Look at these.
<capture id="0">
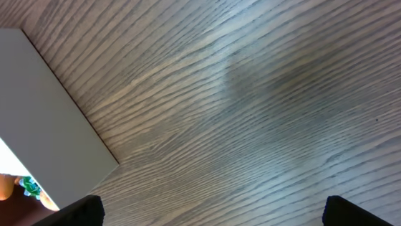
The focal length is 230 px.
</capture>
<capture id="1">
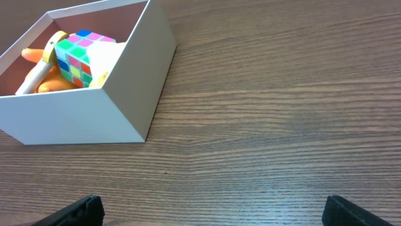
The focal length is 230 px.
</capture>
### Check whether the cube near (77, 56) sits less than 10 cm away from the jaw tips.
nope

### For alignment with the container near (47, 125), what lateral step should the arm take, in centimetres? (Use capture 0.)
left: 16.5 cm

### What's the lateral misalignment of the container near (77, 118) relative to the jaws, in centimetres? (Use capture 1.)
left: 14.5 cm

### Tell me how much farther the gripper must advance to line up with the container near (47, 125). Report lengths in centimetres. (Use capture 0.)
approximately 13.9 cm

